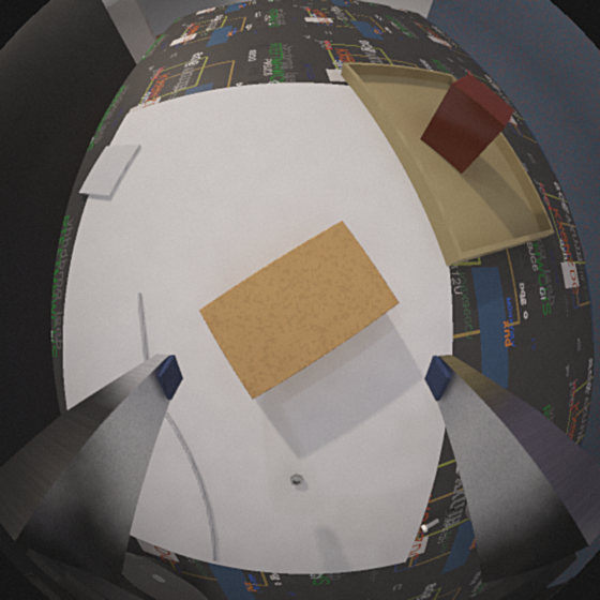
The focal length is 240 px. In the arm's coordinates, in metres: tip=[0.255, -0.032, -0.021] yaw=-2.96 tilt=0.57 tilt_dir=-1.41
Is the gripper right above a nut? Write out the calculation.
Nut: pixel (297, 482)
Going straight down, the gripper lands at: (302, 358)
Offset right in the image ≈ -0.004 m
Offset up in the image ≈ -0.111 m
Image right, in the arm's axes = (cos(yaw), sin(yaw)) = (cos(-2.96), sin(-2.96)) = (-0.984, -0.181)
Image up, in the arm's axes = (-sin(yaw), cos(yaw)) = (0.181, -0.984)
Move = offset right * image right + offset up * image up = -0.004 * (-0.984, -0.181) + (-0.111) * (0.181, -0.984) = (-0.016, 0.110) m
New position = tip + move = (0.255, -0.032) + (-0.016, 0.110) = (0.239, 0.078) m
Distance to move = sqrt((-0.016)^2 + 0.110^2) = 0.111 m
Lined up (within 0.02 m)? 0.111 >= 0.02, so no
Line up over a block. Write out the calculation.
Block: pixel (466, 122)
Going straight down, the gripper lands at: (302, 358)
Offset right in the image ≈ 0.149 m
Offset up in the image ≈ 0.194 m
Image right, in the arm's axes = (cos(yaw), sin(yaw)) = (cos(-2.96), sin(-2.96)) = (-0.984, -0.181)
Image up, in the arm's axes = (-sin(yaw), cos(yaw)) = (0.181, -0.984)
Move = offset right * image right + offset up * image up = 0.149 * (-0.984, -0.181) + 0.194 * (0.181, -0.984) = (-0.112, -0.218) m
New position = tip + move = (0.255, -0.032) + (-0.112, -0.218) = (0.143, -0.250) m
Distance to move = sqrt((-0.112)^2 + (-0.218)^2) = 0.245 m
Lined up to begin with (within 0.02 m)? 0.245 >= 0.02, so no
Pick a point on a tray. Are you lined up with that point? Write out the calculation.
Tray: pixel (466, 196)
Going straight down, the gripper lands at: (302, 358)
Offset right in the image ≈ 0.168 m
Offset up in the image ≈ 0.146 m
Image right, in the arm's axes = (cos(yaw), sin(yaw)) = (cos(-2.96), sin(-2.96)) = (-0.984, -0.181)
Image up, in the arm's axes = (-sin(yaw), cos(yaw)) = (0.181, -0.984)
Move = offset right * image right + offset up * image up = 0.168 * (-0.984, -0.181) + 0.146 * (0.181, -0.984) = (-0.139, -0.174) m
New position = tip + move = (0.255, -0.032) + (-0.139, -0.174) = (0.116, -0.206) m
Distance to move = sqrt((-0.139)^2 + (-0.174)^2) = 0.223 m
Lined up (within 0.02 m)? 0.223 >= 0.02, so no
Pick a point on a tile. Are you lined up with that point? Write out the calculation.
Tile: pixel (109, 169)
Going straight down, the gripper lands at: (302, 358)
Offset right in the image ≈ -0.231 m
Offset up in the image ≈ 0.197 m
Image right, in the arm's axes = (cos(yaw), sin(yaw)) = (cos(-2.96), sin(-2.96)) = (-0.984, -0.181)
Image up, in the arm's axes = (-sin(yaw), cos(yaw)) = (0.181, -0.984)
Move = offset right * image right + offset up * image up = -0.231 * (-0.984, -0.181) + 0.197 * (0.181, -0.984) = (0.263, -0.152) m
New position = tip + move = (0.255, -0.032) + (0.263, -0.152) = (0.518, -0.184) m
Distance to move = sqrt(0.263^2 + (-0.152)^2) = 0.304 m
Lined up (within 0.02 m)? 0.304 >= 0.02, so no
